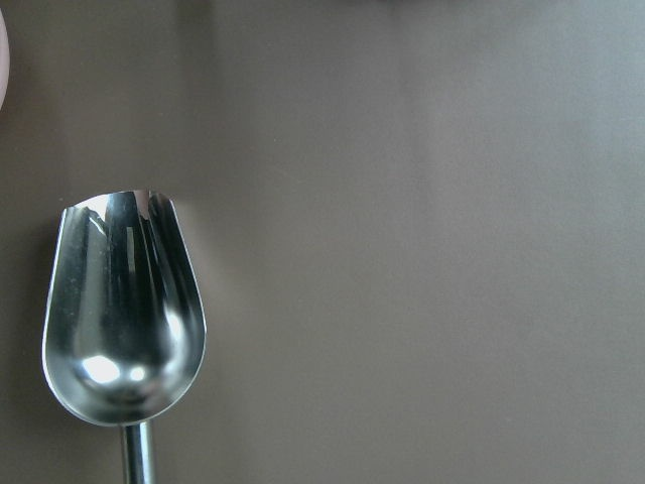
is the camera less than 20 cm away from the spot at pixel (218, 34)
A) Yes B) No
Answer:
B
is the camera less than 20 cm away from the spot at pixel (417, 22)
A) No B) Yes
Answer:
A
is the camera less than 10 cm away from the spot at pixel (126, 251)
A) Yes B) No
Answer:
B
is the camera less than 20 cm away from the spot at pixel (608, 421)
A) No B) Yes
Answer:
A
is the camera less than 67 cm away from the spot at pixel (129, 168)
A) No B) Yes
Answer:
B
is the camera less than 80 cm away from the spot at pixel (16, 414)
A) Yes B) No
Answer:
A
